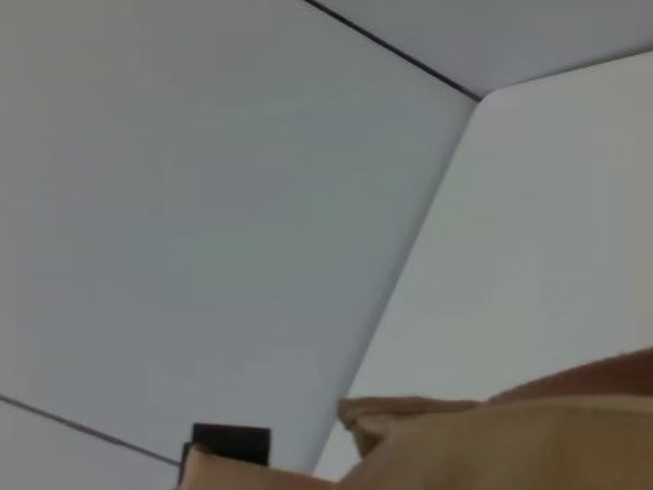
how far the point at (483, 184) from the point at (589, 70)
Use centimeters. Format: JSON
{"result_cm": 12.5}
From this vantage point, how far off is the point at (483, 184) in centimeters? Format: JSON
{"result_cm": 76.0}
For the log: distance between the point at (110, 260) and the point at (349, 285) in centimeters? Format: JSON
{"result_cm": 20.9}
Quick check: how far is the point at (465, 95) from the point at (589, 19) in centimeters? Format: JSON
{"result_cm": 21.7}
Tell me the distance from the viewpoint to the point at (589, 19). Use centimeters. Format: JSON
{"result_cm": 62.8}
